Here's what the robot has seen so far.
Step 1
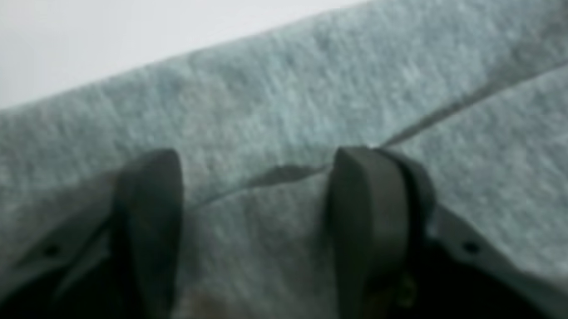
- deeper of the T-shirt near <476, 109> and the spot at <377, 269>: The T-shirt near <476, 109>.
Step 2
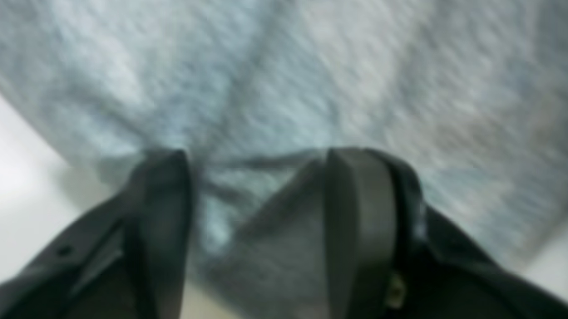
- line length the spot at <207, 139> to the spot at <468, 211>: 75 mm.
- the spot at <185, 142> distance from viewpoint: 115 mm.
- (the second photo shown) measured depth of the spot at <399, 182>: 87 mm.
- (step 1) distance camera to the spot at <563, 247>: 110 mm.
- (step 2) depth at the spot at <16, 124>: 119 mm.
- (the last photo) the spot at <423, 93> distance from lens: 124 mm.
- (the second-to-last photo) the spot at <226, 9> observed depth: 136 mm.
